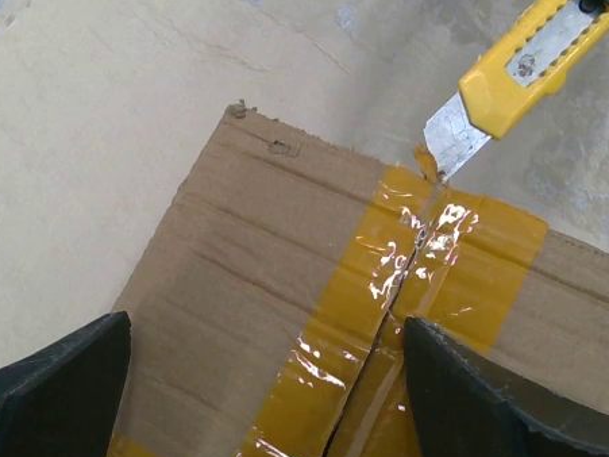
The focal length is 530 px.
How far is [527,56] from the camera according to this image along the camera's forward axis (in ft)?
0.54

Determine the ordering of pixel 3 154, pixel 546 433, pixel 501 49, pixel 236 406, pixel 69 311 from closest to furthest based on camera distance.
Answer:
1. pixel 546 433
2. pixel 236 406
3. pixel 501 49
4. pixel 69 311
5. pixel 3 154

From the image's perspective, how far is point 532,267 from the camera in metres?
0.15

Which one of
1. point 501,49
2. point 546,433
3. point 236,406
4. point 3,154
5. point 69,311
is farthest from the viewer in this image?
point 3,154

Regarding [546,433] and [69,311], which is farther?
[69,311]

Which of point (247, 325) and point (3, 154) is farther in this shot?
point (3, 154)

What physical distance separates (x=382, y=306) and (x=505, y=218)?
1.76 inches

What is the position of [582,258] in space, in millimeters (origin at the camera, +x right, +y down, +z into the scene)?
(80, 9, 151)

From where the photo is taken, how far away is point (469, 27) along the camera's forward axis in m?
0.37

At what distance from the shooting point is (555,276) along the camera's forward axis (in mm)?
150

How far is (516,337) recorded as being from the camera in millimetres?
147

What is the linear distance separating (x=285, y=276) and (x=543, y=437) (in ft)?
0.31

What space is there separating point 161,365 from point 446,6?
33.2cm

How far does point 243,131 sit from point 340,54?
0.750ft

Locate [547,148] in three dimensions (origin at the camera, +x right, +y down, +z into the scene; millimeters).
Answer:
(159, -52, 347)

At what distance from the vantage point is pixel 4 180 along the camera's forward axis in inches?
14.42

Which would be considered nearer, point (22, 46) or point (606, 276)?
point (606, 276)

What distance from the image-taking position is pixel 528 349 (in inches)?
5.74

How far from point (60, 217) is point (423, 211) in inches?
11.22

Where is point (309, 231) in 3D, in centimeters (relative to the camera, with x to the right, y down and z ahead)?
(0.2, 0.1, 15.8)

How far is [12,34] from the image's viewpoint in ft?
1.30

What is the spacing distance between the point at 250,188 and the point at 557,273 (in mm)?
93

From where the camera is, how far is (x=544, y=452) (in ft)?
0.22
